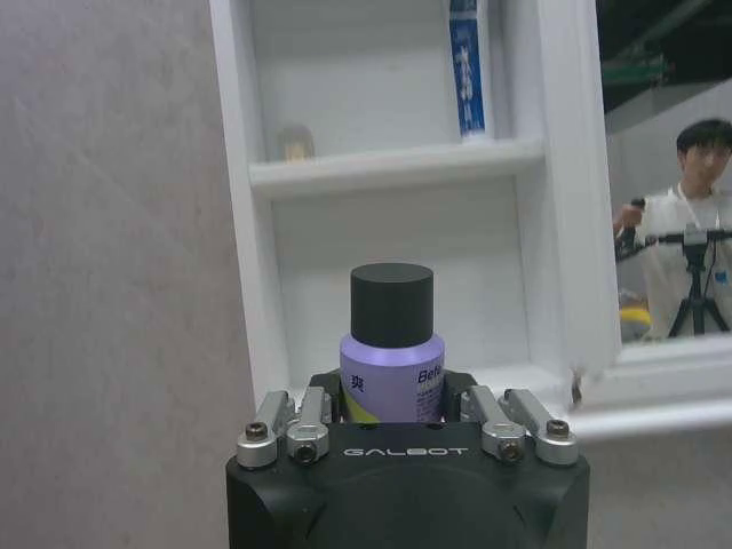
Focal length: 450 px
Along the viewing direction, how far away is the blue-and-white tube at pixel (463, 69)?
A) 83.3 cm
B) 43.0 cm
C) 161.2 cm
B) 43.0 cm

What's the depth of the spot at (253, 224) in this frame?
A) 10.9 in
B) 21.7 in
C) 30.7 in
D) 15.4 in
D) 15.4 in

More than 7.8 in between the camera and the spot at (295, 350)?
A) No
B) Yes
B) Yes

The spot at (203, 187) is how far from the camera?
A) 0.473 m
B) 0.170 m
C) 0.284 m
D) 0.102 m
A) 0.473 m

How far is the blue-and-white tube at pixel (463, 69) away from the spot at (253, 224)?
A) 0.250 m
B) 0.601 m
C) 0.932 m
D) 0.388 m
A) 0.250 m

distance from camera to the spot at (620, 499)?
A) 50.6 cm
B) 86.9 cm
A) 50.6 cm

